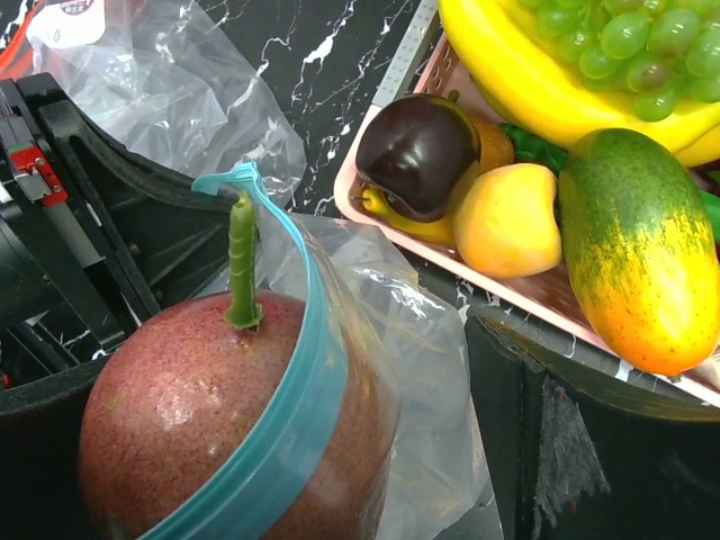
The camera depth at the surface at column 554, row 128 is 24.3 centimetres.
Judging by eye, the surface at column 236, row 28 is 36.7 centimetres from the camera.
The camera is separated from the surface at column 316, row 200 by 34.9 centimetres.
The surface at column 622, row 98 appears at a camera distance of 22.3 centimetres.
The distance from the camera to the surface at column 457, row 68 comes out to 32.2 centimetres.
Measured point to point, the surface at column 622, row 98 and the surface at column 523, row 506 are 21.1 centimetres apart.
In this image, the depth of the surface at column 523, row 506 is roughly 10.1 centimetres.
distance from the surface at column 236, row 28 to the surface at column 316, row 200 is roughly 16.4 centimetres
